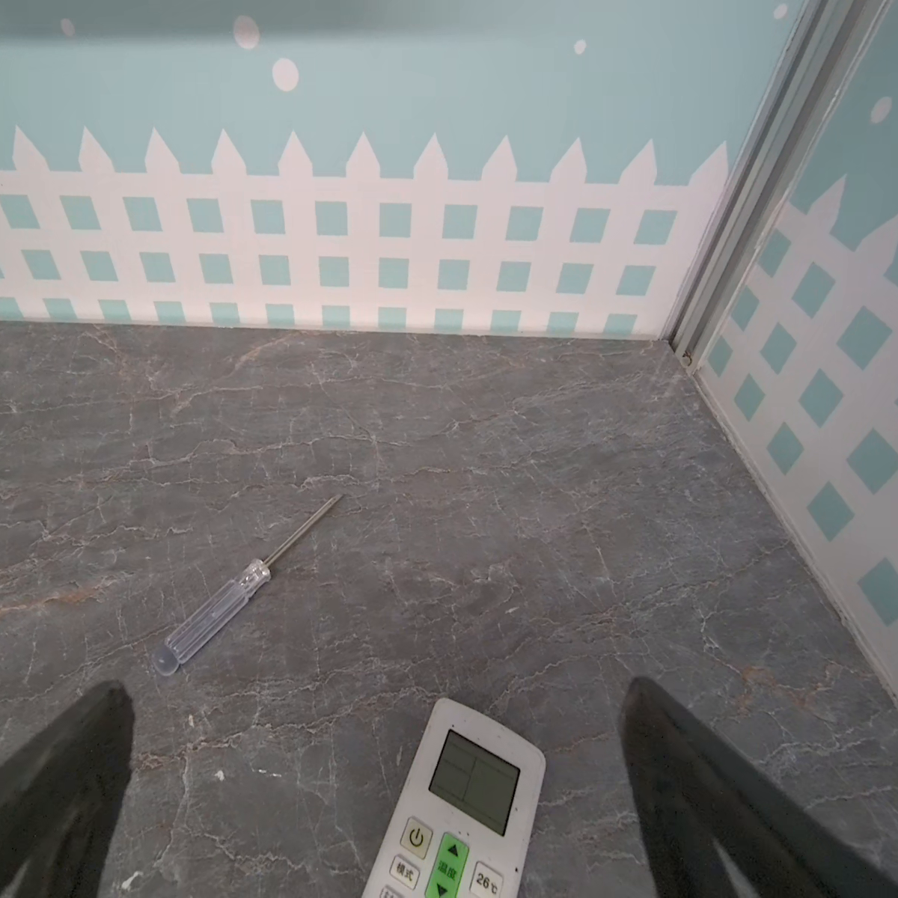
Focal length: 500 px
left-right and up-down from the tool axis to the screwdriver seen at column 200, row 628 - left: 95 millimetres and down: 131 millimetres
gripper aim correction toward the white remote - right: 40 millimetres and down: 149 millimetres
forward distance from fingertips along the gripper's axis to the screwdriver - 143 millimetres
